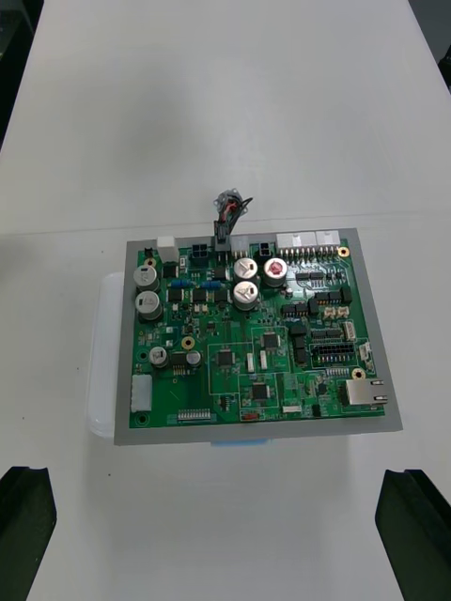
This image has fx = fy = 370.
Please report the distance between the lens and pixel 424,431. Answer in a sentence.
The estimated depth of pixel 424,431 from the camera is 36.7 cm.

What depth would a depth sensor at the camera report for pixel 188,510? Tell me briefly.
The depth of pixel 188,510 is 34.9 cm.

How far is pixel 213,368 from me, looking through this camera? Tell me briefly.
Pixel 213,368 appears at a camera distance of 26.3 cm.

Estimate the distance between the camera and pixel 69,215. Tell me briefly.
Pixel 69,215 sits 50.2 cm from the camera.

I'd like the distance from the camera to pixel 33,262. Tell me briefly.
The distance from the camera to pixel 33,262 is 47.1 cm.

Depth check: is pixel 176,118 in front of pixel 384,317 from the camera's point of view?
nope

Work out how far pixel 384,317 is from pixel 176,118. Answer in a sentence.
A straight line from pixel 384,317 to pixel 176,118 would be 43.1 cm long.

Tell me how far it is between pixel 213,368 and pixel 69,215. Tell me briefly.
The straight-line distance between pixel 213,368 and pixel 69,215 is 35.4 cm.

